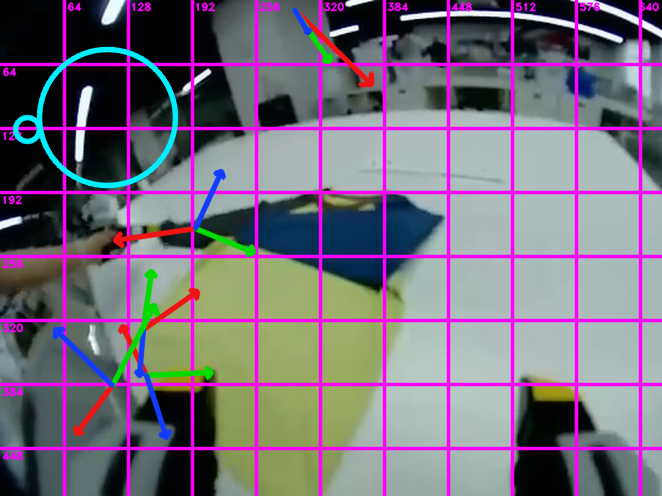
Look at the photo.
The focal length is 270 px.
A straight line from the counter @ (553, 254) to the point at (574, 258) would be 3 cm long.
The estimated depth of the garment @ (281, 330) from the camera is 27 cm.
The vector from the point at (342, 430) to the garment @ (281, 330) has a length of 13 cm.
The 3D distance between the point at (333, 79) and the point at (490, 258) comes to 266 cm.
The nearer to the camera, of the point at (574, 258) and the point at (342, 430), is the point at (342, 430).
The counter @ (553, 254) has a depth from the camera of 24 cm.
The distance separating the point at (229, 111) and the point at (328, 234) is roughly 487 cm.
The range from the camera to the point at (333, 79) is 229 cm.
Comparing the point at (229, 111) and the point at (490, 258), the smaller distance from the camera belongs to the point at (490, 258).
